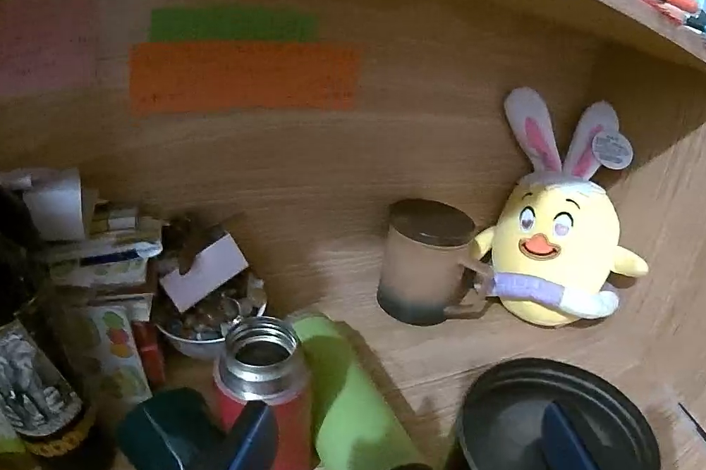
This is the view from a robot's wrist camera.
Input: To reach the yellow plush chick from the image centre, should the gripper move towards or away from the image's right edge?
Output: towards
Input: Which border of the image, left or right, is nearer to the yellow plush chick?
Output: right
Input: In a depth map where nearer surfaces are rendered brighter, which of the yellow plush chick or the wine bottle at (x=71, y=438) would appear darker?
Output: the yellow plush chick
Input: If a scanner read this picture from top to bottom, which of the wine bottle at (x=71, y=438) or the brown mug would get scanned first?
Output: the brown mug
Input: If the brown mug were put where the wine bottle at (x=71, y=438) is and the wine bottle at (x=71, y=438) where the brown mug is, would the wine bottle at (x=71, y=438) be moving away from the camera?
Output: yes
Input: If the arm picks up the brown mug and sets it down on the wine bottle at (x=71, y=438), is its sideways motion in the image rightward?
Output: no
